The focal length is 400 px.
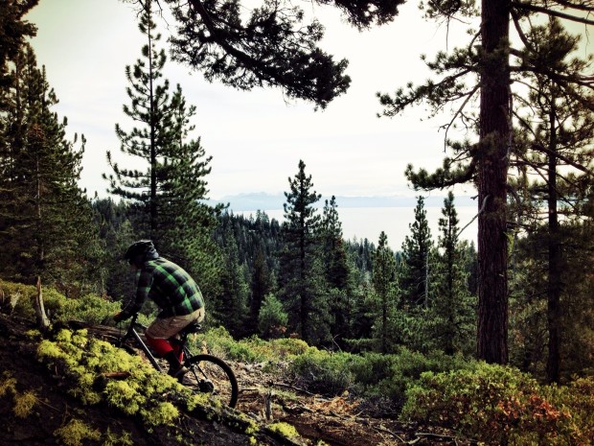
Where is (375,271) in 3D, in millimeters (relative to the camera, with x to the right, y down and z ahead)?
(5705, 3570, 29312)

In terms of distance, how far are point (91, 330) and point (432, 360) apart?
7.54 m

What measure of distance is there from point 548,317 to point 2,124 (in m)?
21.7

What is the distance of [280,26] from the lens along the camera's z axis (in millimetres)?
7555

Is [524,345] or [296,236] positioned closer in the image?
[524,345]

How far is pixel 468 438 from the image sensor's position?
4652mm

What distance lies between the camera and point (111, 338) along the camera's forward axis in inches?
171

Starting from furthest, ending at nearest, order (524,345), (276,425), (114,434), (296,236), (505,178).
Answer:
(296,236) → (524,345) → (505,178) → (276,425) → (114,434)

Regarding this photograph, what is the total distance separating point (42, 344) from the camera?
2.16 m

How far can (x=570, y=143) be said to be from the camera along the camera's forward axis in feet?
46.7

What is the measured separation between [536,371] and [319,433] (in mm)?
17125

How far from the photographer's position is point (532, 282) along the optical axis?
15641mm

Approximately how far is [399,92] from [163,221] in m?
16.0

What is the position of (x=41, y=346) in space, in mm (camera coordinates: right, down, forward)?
(-1371, 664, 2154)

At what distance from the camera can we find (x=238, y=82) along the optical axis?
28.7ft

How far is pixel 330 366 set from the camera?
26.9 ft

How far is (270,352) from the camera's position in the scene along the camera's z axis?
43.8ft

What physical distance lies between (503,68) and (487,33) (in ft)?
5.08

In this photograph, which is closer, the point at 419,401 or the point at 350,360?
the point at 419,401

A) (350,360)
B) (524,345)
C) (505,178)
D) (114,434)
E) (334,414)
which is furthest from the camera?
(524,345)

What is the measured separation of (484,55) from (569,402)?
19.3ft

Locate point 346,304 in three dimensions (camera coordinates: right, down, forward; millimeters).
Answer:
(5073, 8373, 41250)

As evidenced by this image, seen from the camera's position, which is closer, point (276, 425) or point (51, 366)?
point (51, 366)
